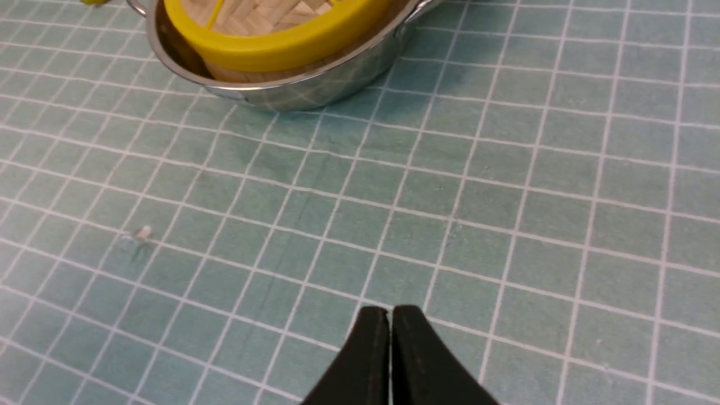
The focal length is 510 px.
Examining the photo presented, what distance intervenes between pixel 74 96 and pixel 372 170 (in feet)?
1.35

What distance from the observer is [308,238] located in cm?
43.2

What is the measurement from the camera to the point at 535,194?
395 millimetres

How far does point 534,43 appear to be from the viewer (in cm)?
46.8

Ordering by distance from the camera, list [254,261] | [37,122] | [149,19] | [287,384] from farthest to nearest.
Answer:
[37,122] → [149,19] → [254,261] → [287,384]

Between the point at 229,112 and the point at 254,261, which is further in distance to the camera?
the point at 229,112

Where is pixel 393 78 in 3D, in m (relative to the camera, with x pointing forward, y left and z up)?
(0.494, -0.022, 0.129)

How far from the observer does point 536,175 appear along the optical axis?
403 mm

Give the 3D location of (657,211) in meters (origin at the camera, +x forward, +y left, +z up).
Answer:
(0.364, -0.203, 0.000)

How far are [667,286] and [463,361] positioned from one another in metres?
0.14

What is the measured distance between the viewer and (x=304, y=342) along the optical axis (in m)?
0.39

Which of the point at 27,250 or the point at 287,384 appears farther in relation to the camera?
the point at 27,250

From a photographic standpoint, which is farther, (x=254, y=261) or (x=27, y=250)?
(x=27, y=250)

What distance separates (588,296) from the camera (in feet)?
1.14

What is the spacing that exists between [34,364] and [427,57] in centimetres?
45.3

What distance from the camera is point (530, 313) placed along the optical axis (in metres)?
0.35

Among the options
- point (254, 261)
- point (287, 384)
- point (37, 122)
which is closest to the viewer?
point (287, 384)

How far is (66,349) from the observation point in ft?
1.47

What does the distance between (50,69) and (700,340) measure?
754 mm

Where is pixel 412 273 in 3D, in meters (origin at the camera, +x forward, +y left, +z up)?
(0.392, -0.032, -0.048)

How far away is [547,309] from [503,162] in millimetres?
126

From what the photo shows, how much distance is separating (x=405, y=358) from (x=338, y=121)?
41.0cm

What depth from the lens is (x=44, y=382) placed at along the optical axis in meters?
0.44
